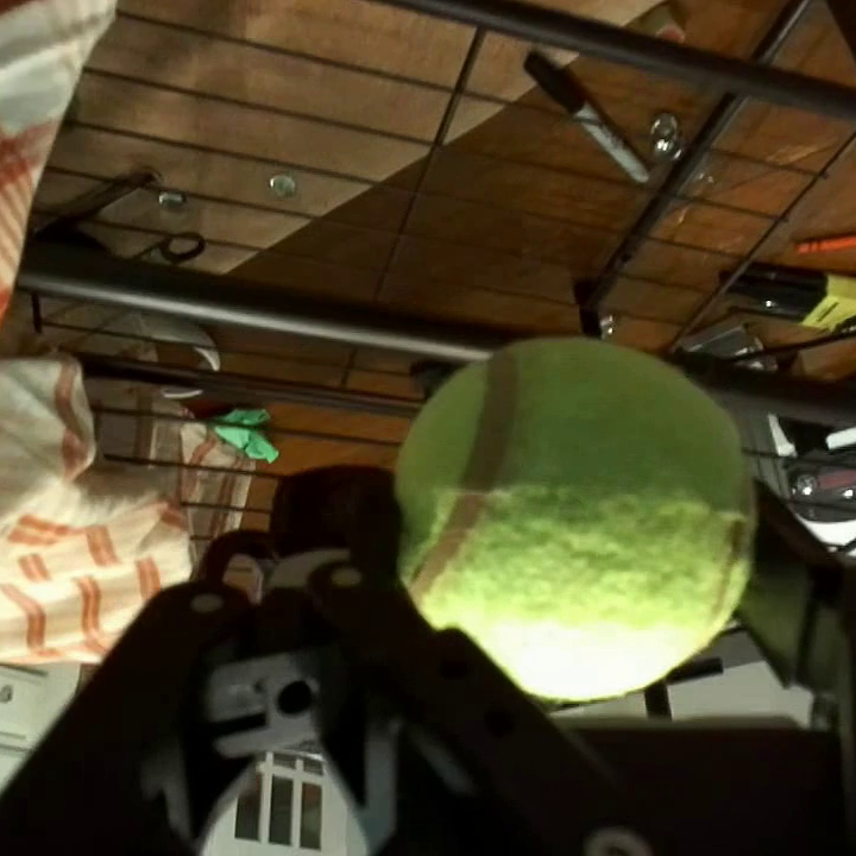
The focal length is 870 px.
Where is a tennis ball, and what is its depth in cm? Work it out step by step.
Position in the image: (571, 471)
Endpoints: (427, 404), (726, 620)
Size in the image = √((726 - 427)² + (620 - 404)²) = 369 px
Actual size ≈ 5.9 cm
Depth = focal length · actual size / size in the image = 870 · 5.9 / 369 = 13.9 cm
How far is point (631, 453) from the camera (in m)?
0.13
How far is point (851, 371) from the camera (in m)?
0.80
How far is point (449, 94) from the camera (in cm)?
53.9
